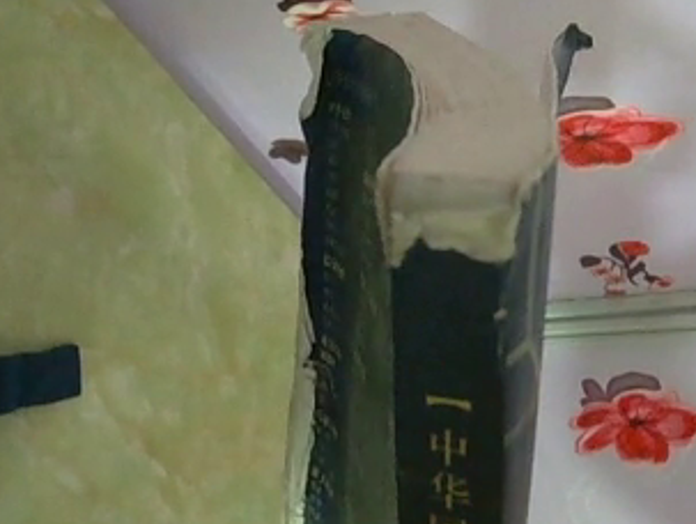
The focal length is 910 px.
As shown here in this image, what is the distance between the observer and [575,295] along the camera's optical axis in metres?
0.827

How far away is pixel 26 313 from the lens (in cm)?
41.7

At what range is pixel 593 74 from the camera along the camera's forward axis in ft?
1.742

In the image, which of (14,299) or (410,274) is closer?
(410,274)

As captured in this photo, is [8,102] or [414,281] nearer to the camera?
[414,281]

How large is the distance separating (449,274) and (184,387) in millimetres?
485

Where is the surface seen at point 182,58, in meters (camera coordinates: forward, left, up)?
(0.548, 0.095, 0.118)

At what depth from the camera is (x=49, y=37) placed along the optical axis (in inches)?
17.64

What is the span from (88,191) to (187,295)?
9.7 centimetres

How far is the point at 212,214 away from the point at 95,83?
0.118m

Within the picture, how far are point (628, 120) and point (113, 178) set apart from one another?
1.035 ft

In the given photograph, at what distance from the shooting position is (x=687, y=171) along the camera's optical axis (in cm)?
61.6

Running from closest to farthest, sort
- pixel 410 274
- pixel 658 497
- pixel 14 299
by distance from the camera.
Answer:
pixel 410 274, pixel 14 299, pixel 658 497

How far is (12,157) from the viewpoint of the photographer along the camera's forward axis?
1.371 feet

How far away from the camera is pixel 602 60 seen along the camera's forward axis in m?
0.517

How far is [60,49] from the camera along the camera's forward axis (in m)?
0.454

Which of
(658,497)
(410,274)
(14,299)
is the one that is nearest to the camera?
(410,274)

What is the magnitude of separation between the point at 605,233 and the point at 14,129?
17.97 inches

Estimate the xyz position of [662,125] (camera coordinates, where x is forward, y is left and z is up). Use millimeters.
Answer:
(570, -204, 89)

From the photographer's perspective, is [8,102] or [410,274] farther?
[8,102]

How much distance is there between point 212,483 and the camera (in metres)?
0.539

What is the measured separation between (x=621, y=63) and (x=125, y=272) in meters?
0.302

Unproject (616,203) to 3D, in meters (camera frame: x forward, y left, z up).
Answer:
(0.665, -0.203, 0.044)
